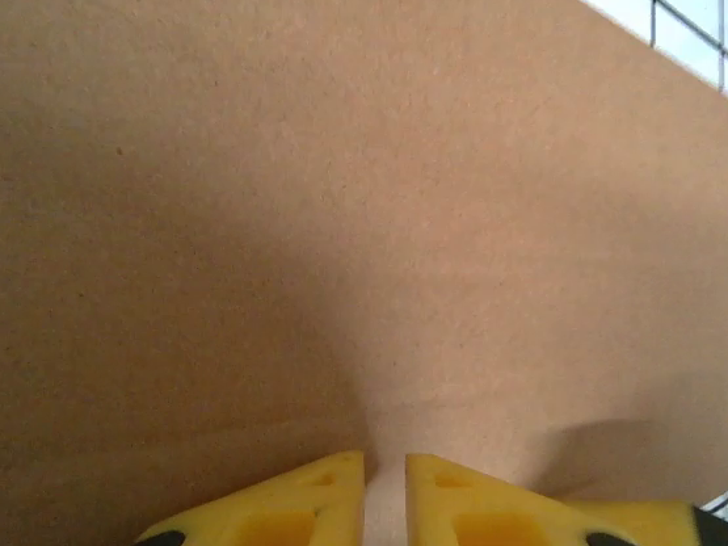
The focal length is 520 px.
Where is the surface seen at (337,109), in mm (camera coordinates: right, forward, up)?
(-5, 91, 28)

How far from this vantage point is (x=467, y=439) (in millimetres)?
112

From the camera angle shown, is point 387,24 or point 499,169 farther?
point 499,169

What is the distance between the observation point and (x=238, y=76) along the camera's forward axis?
80 millimetres

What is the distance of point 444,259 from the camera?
10.7 cm

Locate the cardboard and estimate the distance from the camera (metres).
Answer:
(353, 208), 0.093 metres

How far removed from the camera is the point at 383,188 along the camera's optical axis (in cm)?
9.7

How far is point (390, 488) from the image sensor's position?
3.92 inches

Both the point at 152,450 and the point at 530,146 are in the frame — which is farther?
the point at 530,146

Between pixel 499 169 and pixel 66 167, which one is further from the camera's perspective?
pixel 499 169

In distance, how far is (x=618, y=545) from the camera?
6.0cm

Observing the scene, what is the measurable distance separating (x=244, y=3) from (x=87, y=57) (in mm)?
25

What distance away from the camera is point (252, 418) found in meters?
0.083

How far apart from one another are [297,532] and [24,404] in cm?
3.9

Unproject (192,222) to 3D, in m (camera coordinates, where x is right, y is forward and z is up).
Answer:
(-0.025, 0.076, 0.007)

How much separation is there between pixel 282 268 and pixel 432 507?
42 mm

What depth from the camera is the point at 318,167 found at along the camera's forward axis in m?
0.089

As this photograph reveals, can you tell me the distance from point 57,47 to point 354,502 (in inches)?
2.81
